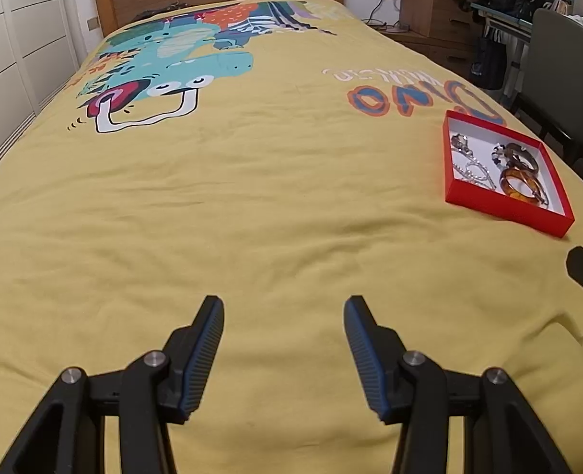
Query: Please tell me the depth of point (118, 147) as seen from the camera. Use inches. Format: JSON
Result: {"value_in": 17.1}
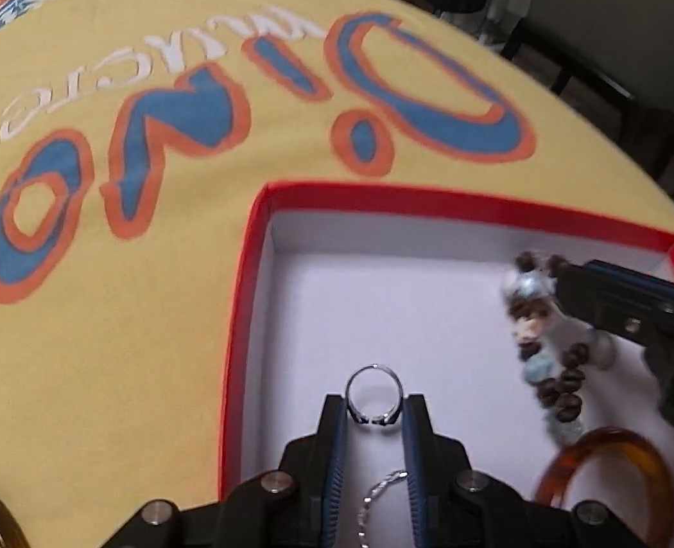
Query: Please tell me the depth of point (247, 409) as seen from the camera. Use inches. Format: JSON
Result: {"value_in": 4.5}
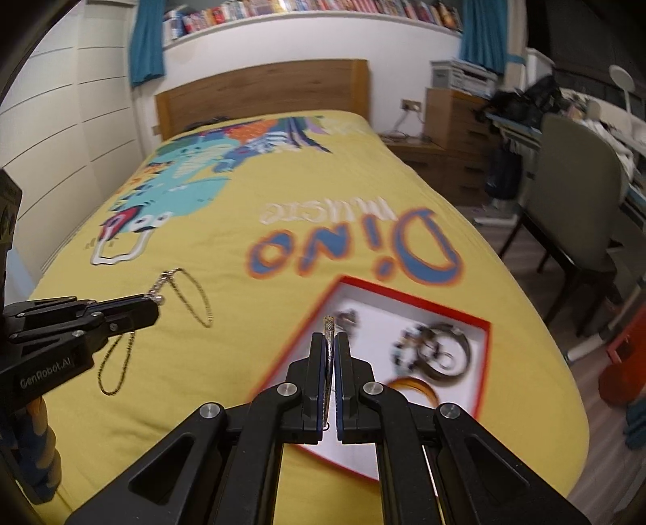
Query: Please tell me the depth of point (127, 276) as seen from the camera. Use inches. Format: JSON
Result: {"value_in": 15.2}
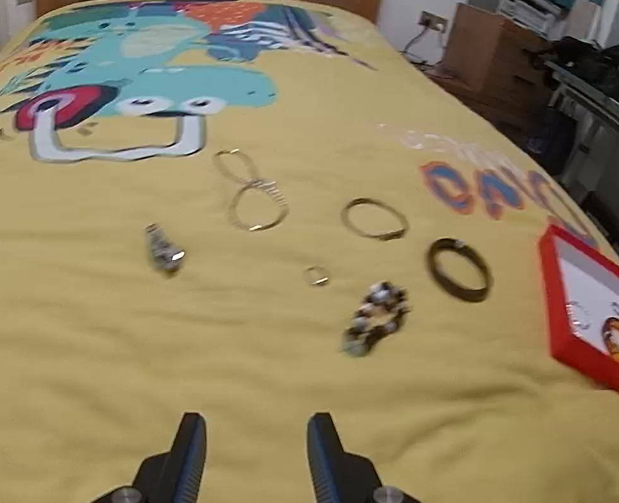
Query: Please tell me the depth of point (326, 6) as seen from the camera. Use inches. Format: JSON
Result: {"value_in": 56.2}
